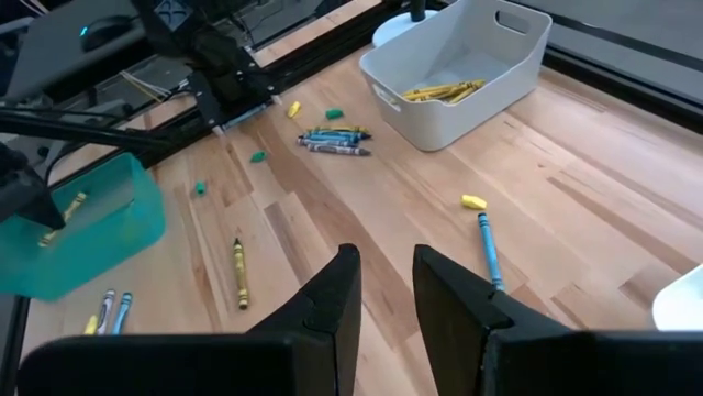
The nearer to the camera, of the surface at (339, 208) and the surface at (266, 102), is the surface at (339, 208).
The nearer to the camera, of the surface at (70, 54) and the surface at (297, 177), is the surface at (297, 177).
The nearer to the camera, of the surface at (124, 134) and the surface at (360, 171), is the surface at (360, 171).
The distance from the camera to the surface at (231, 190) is 47.9cm.
